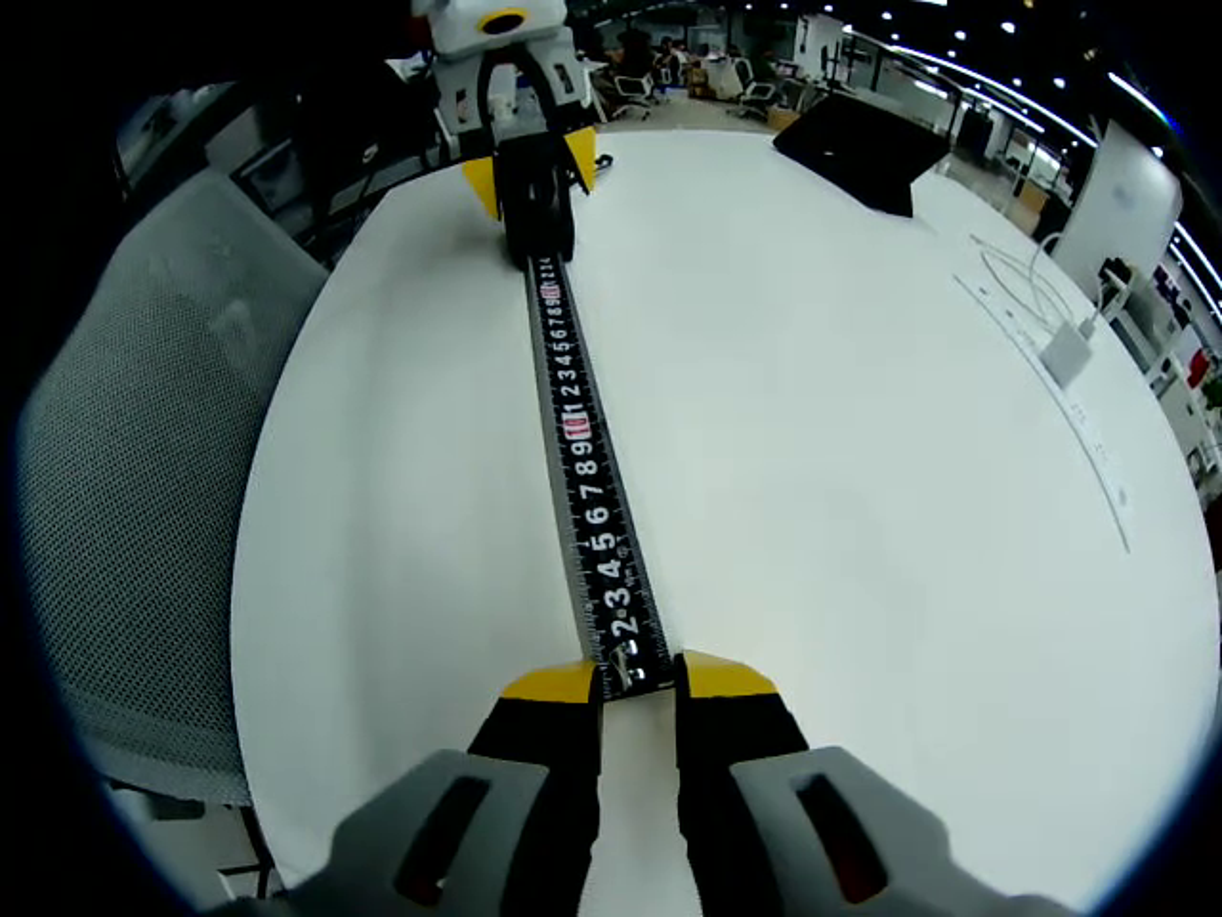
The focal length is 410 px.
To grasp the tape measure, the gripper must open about 1.0 inches.
